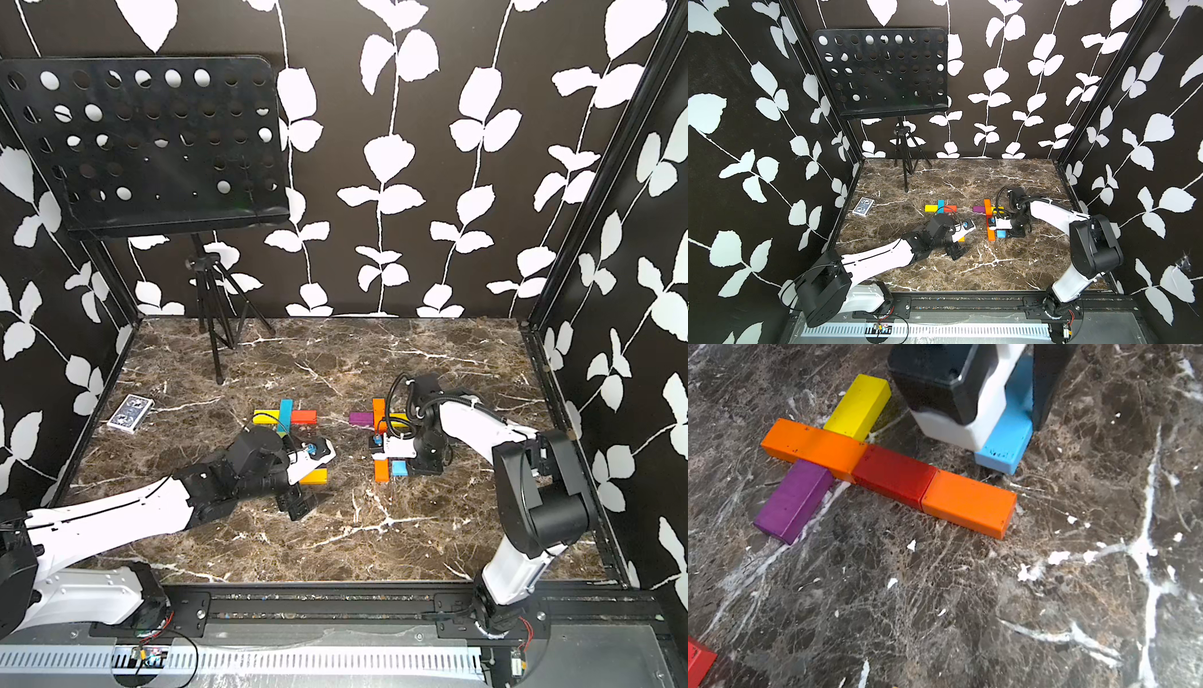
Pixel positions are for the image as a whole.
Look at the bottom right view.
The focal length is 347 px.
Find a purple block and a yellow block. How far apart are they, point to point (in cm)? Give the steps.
Purple block: at (792, 499), depth: about 25.5 cm
Yellow block: at (856, 406), depth: about 28.5 cm
Offset in the image plane: about 8.5 cm
Depth offset = 28.5 - 25.5 = 3.0 cm
Total distance = sqrt(offset in the image plane^2 + depth offset^2) = sqrt(8.5^2 + 3.0^2) = 9.0 cm
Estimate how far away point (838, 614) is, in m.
0.230
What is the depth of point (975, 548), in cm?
23.7
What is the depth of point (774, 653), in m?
0.224
